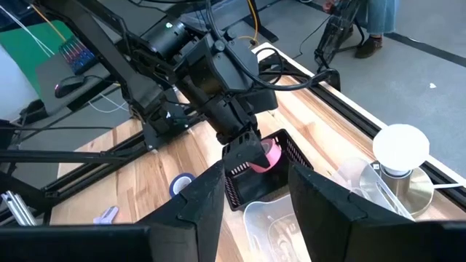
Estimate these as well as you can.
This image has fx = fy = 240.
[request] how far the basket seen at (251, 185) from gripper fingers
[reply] 14.3 inches, roughly.
